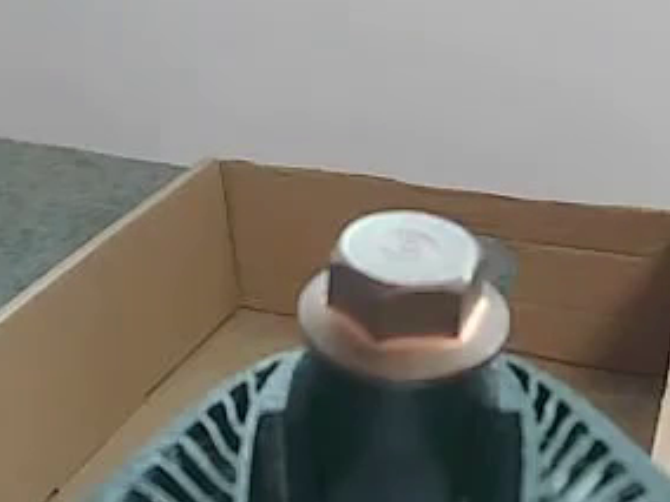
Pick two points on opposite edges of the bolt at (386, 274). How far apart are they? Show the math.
Actual size ≈ 1.6 cm
Edge pixels: (329, 274), (484, 274)
Size in the image = 484 - 329 = 155 px
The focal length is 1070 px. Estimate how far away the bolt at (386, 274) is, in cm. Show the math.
Distance from the camera = focal length × actual size / size in the image = 1070 × 1.6 / 155 = 11.0 cm
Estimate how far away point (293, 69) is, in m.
0.504
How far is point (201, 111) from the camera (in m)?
0.529
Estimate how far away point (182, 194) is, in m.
0.372
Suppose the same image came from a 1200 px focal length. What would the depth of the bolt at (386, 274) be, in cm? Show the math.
Distance from the camera = focal length × actual size / size in the image = 1200 × 1.6 / 155 = 12.4 cm
